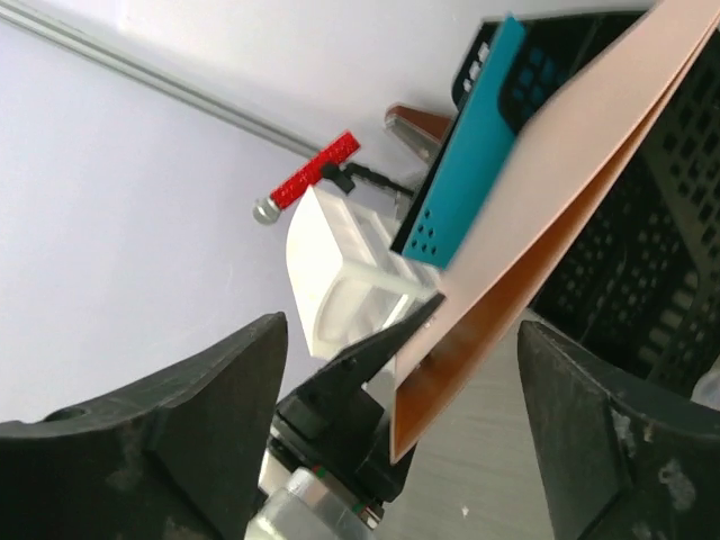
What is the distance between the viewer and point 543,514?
57.3 cm

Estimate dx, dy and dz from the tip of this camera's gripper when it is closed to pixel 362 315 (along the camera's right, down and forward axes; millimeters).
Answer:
(-6, 49, 559)

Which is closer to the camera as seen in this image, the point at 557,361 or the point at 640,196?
the point at 557,361

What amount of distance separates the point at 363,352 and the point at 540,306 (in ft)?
1.561

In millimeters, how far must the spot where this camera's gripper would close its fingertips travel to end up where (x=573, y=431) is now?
64

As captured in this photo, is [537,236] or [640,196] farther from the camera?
[640,196]

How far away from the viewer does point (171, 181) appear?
926 mm

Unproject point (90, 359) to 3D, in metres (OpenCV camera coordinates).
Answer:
(-0.435, 0.146, 0.834)

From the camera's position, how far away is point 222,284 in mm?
951

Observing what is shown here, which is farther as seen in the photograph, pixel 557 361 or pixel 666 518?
pixel 557 361

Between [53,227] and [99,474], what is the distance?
0.898m

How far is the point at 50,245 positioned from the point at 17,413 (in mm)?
259

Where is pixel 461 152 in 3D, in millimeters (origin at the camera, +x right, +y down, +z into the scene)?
(96, -109, 446)

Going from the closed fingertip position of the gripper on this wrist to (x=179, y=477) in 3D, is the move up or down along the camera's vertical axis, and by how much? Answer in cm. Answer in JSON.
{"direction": "down", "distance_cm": 1.8}

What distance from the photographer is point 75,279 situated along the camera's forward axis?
2.746 ft

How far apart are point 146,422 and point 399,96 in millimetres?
830

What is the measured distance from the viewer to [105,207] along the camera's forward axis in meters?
0.869

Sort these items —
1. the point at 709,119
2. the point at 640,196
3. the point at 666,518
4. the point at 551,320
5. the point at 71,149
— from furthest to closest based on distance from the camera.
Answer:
the point at 71,149, the point at 551,320, the point at 640,196, the point at 709,119, the point at 666,518

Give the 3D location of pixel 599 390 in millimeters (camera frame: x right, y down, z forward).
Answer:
(43, 22, 83)

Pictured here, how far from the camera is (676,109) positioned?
1.015 ft

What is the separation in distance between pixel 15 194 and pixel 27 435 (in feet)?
3.010

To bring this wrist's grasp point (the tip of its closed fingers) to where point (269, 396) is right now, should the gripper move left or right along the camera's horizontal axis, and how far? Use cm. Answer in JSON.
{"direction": "left", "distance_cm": 3.7}

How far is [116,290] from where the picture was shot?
0.863m

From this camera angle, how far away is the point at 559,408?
4.07 inches

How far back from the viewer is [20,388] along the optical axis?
0.785m

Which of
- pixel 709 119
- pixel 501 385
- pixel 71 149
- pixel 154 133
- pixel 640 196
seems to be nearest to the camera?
pixel 709 119
